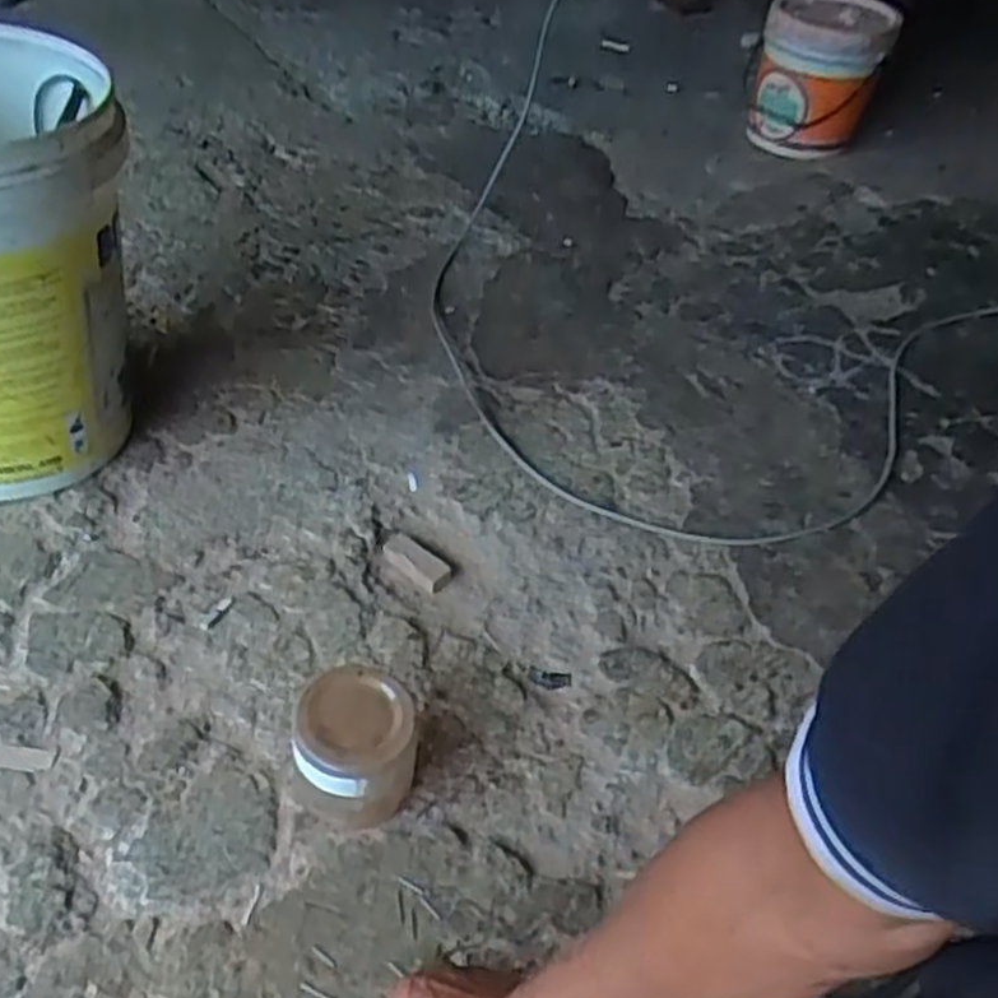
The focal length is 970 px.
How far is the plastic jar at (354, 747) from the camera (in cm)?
75.5
